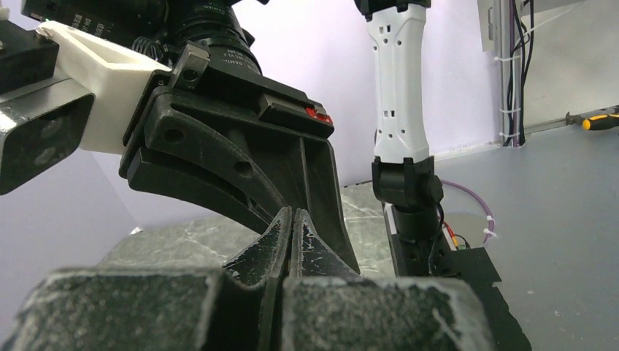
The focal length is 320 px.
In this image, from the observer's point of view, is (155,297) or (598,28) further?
(598,28)

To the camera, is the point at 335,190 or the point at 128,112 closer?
the point at 128,112

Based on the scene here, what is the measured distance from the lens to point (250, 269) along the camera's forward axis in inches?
3.06

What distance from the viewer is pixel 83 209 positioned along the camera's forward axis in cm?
77.2

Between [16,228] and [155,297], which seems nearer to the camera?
[155,297]

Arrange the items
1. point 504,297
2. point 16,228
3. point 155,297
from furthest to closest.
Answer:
1. point 16,228
2. point 504,297
3. point 155,297

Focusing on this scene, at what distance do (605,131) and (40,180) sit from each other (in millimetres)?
1189

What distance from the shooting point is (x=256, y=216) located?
158mm

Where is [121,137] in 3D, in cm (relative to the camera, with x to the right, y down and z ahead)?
(-9.0, -1.9, 15.0)

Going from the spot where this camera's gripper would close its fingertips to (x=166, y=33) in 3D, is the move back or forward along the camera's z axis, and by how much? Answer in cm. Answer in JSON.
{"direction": "forward", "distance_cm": 4.1}

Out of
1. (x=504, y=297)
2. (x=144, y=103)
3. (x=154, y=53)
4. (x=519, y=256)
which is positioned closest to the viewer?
(x=144, y=103)

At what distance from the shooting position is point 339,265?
0.270ft

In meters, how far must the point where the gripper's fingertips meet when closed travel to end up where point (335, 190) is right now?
0.040

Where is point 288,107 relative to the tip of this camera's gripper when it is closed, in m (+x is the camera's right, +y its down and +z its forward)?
(-0.005, -0.054, 0.019)

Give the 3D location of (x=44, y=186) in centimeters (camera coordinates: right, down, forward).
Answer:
(-58.8, 2.1, 69.3)

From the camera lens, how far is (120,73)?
0.425 ft

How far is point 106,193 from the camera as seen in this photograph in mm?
846

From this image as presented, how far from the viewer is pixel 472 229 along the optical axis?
489mm

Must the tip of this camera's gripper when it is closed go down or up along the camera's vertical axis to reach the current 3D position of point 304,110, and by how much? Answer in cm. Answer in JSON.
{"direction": "up", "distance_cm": 5.6}

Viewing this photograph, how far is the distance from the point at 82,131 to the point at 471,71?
714 mm

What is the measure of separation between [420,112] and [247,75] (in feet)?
1.035

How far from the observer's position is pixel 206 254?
0.663m

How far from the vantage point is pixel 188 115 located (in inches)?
5.24

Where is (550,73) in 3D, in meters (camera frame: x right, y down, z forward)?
(0.532, -0.229, 0.686)

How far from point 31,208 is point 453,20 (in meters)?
0.954

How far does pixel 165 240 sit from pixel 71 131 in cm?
71.0

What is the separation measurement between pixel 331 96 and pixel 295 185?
0.570 metres
